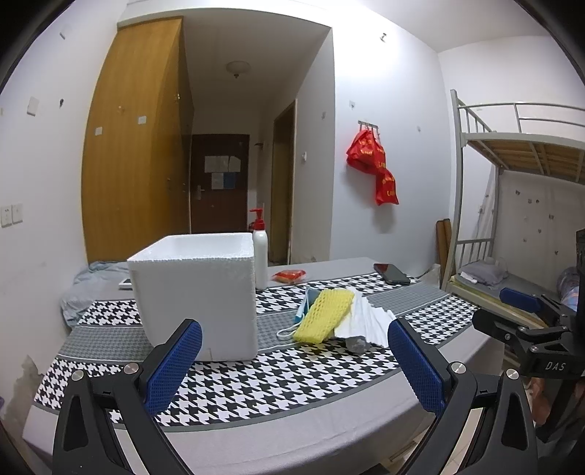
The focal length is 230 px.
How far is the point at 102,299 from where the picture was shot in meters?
0.416

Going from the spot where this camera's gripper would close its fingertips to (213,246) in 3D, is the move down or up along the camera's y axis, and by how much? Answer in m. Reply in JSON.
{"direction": "up", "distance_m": 0.049}

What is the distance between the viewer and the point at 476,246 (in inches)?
61.92

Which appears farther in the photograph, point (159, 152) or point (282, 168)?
point (282, 168)

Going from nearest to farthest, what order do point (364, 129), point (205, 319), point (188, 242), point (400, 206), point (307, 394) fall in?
point (307, 394) < point (205, 319) < point (188, 242) < point (364, 129) < point (400, 206)

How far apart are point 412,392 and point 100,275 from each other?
1.617 meters

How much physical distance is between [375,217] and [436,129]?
1.354 metres

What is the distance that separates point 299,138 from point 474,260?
2059 millimetres

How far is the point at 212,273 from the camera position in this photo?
0.851 feet

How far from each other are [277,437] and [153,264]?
0.248m

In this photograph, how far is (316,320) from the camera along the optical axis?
35.5cm

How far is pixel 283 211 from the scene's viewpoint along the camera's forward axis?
3.008 meters

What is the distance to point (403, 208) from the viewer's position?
72.28 inches

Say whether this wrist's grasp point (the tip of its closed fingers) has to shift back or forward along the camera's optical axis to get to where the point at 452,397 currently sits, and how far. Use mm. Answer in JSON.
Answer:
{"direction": "back", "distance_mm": 82}

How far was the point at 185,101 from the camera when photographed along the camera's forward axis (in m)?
2.117

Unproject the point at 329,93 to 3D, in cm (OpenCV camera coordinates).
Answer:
(27.4, -126.6, 142.4)

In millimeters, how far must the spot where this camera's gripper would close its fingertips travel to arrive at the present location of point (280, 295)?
409

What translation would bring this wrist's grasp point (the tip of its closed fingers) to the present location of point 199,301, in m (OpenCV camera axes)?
(-0.121, 0.025, 0.133)

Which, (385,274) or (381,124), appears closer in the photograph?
(385,274)

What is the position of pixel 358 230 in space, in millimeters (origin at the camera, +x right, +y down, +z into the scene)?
(499, -191, 1708)

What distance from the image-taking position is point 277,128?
269.3cm

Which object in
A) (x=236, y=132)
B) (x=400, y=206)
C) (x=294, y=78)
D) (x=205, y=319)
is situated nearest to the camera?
(x=205, y=319)

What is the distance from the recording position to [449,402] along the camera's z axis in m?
0.047

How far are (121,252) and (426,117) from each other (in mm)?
2945

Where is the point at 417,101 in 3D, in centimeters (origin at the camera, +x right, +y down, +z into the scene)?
(122.9, -153.4, 160.9)

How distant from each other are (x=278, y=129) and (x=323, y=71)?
1.343 meters

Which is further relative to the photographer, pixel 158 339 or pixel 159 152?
pixel 159 152
